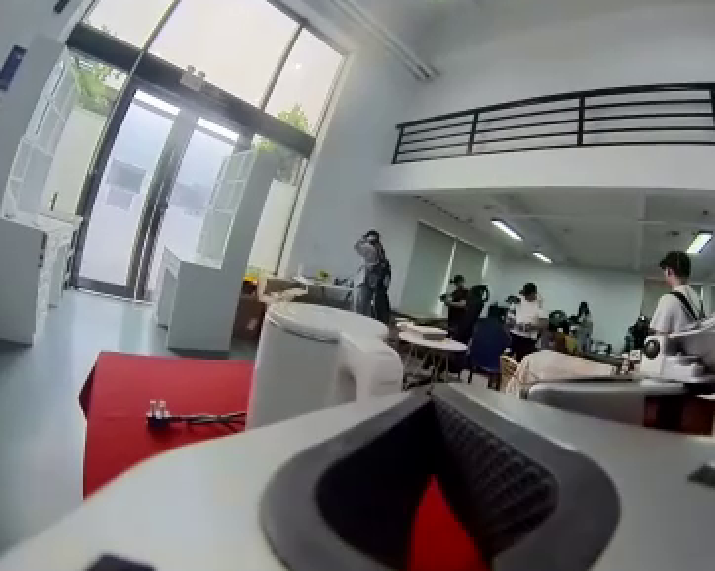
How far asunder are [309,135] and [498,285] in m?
5.000

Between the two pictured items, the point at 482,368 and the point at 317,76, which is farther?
the point at 317,76

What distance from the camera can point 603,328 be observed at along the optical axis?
467.1 centimetres

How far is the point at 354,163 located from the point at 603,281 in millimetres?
5327

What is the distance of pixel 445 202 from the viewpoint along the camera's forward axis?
4.488 m

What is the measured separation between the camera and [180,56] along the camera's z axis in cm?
255.1

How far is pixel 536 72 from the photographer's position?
267.0cm

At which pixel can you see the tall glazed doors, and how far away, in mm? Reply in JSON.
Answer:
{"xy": [149, 192], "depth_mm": 2829}

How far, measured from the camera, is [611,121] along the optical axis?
203.4 centimetres

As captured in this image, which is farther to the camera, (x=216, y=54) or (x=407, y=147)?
(x=407, y=147)

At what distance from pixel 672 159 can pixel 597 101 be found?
3.601ft

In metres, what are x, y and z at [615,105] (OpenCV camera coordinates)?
(2.541, -1.780, 1.947)

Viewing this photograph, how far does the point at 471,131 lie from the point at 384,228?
6.204 ft

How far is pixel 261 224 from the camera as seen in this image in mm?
3585

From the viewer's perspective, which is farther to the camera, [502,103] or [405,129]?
[405,129]

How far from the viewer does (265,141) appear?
3412 millimetres

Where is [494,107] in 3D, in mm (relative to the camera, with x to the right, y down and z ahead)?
(1665, -2228, 3045)

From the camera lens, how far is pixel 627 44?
181.3 cm
